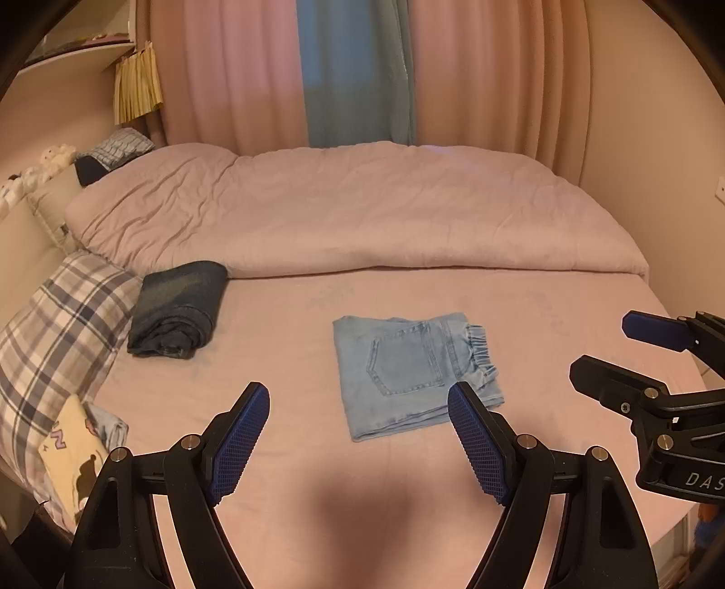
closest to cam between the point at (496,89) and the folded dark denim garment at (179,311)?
the folded dark denim garment at (179,311)

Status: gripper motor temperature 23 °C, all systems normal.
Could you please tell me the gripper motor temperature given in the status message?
The gripper motor temperature is 23 °C.

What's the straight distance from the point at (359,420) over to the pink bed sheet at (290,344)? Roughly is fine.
19 centimeters

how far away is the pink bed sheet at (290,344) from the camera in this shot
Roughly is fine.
46 centimeters

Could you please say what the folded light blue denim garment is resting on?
On the pink bed sheet.

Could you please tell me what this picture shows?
It shows a bed with pink bedding and folded denim clothes on it, seen past black gripper fingers with blue pads.

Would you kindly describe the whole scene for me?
A bed with a pink sheet stands in front of pink and blue curtains, with a pink duvet pushed towards the far side. A folded light blue denim garment lies near the middle, and a folded dark one sits to the left near a plaid pillow. Black gripper parts with blue pads reach into the view from the bottom and the right.

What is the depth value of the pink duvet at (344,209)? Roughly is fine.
65 centimeters

